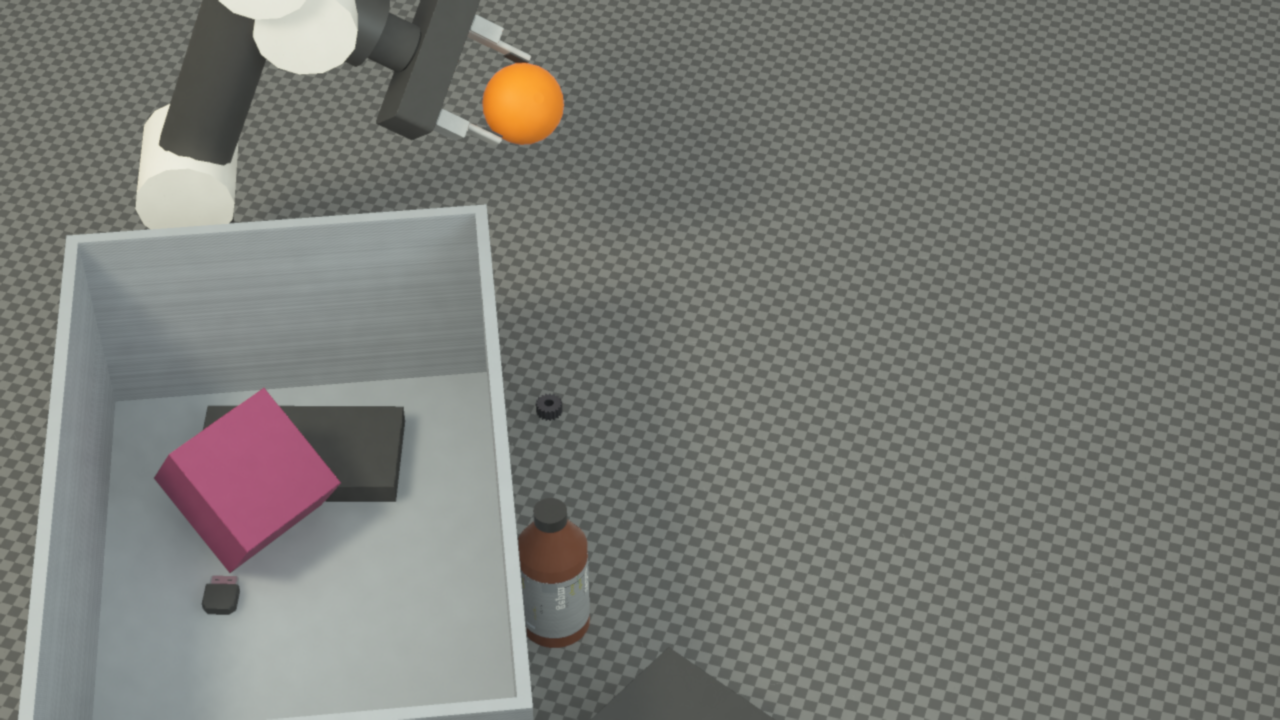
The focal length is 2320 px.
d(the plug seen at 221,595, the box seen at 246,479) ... 0.11 m
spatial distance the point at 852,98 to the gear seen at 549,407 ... 0.61 m
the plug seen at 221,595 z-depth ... 2.16 m
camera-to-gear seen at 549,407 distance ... 2.34 m
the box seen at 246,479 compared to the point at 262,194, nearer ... the box seen at 246,479
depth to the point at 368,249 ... 2.25 m
